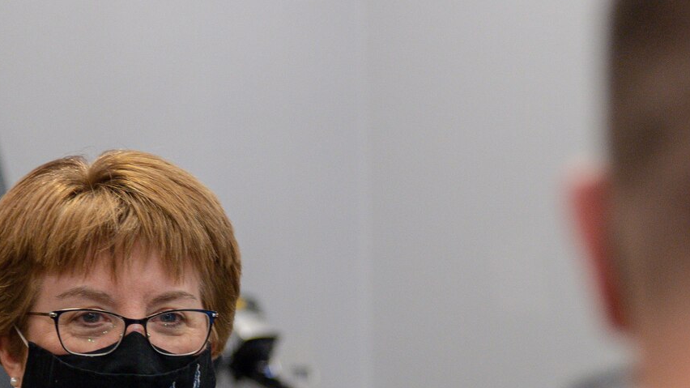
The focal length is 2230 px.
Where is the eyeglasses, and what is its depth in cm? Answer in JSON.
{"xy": [116, 326], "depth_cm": 169.4}
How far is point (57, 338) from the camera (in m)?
1.68
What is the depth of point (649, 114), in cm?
100.5
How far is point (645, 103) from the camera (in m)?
1.01
